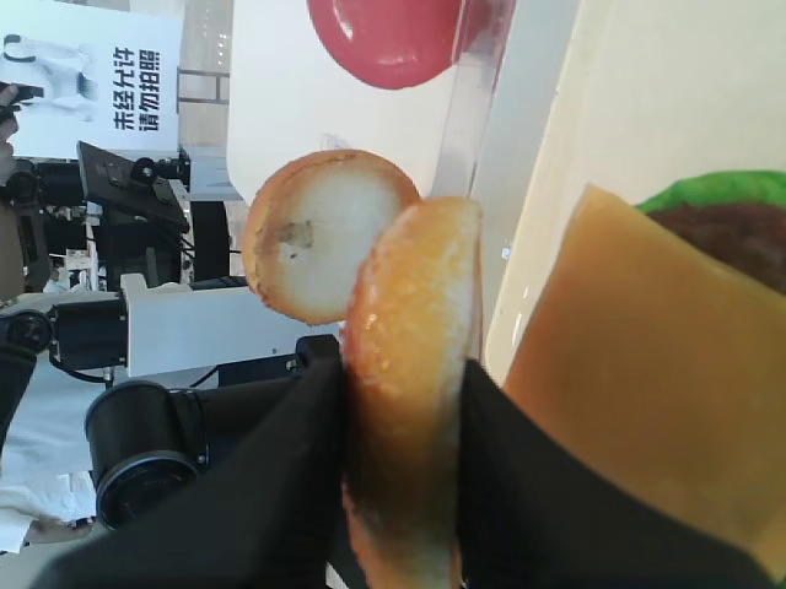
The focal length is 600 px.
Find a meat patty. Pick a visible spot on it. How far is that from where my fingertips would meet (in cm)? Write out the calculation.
Where the fingertips would meet: at (394, 398), depth ≈ 12.2 cm
Meat patty: at (743, 233), depth ≈ 13.8 cm
Ahead = object depth - fingertip depth = 13.8 - 12.2 = 1.6 cm
Right of the fingertips ≈ 8.0 cm
Down from the fingertips ≈ -3.5 cm
Straight-line distance = √(ahead² + right² + down²) = √(1.6² + 8.0² + (-3.5)²) = 8.9 cm
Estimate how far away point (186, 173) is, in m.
1.109
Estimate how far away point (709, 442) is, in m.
0.137
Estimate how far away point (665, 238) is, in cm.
14.9
